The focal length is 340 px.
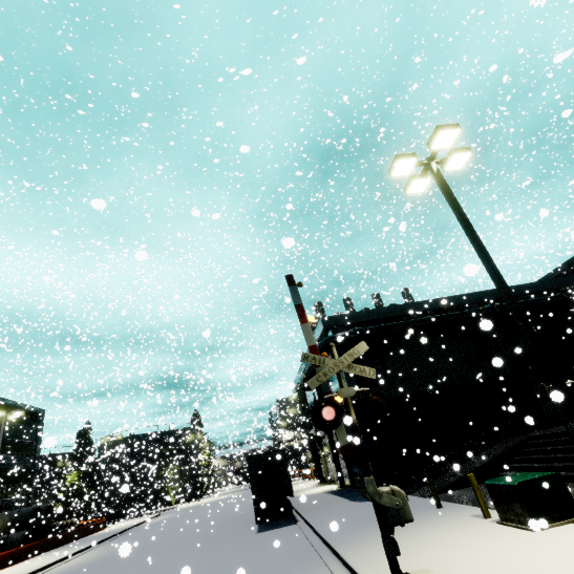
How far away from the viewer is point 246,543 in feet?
50.8

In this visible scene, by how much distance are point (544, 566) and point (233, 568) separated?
972 centimetres

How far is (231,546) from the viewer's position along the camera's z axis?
50.7 ft

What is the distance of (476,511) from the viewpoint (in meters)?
11.4

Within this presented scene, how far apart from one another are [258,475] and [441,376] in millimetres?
13160

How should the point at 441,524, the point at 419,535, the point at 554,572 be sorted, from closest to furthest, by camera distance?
the point at 554,572
the point at 419,535
the point at 441,524

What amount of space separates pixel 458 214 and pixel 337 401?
19.9 ft

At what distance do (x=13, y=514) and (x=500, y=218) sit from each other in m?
42.6

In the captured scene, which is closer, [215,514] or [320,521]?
[320,521]

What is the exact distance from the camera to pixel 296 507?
70.1 feet

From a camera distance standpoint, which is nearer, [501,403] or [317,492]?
[501,403]

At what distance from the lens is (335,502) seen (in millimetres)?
20347

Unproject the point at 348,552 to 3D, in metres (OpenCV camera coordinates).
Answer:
(1.75, 7.62, 9.66)

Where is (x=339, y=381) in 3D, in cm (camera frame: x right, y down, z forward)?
(133, 247, 873)

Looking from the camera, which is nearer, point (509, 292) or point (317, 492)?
point (509, 292)

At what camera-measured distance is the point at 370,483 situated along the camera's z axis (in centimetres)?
741

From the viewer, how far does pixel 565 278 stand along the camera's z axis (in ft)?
84.8

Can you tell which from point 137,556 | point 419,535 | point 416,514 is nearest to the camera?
point 419,535

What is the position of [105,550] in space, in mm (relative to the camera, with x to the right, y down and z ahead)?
(-12611, 18312, 22585)

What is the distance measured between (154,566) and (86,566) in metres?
7.06

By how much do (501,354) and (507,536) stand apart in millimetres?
17109

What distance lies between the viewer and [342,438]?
8.12 meters

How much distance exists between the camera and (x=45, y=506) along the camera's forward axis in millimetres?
31344
